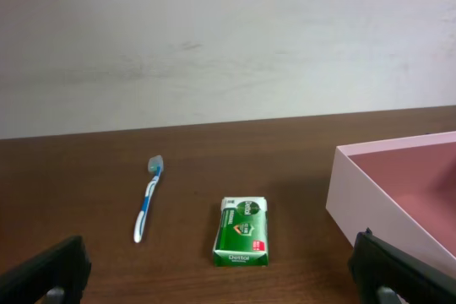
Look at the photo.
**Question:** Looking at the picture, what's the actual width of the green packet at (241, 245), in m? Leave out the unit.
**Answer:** 0.053

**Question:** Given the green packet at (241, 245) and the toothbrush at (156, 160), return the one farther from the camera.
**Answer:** toothbrush

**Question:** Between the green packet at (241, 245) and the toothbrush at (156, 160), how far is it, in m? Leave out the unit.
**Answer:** 0.246

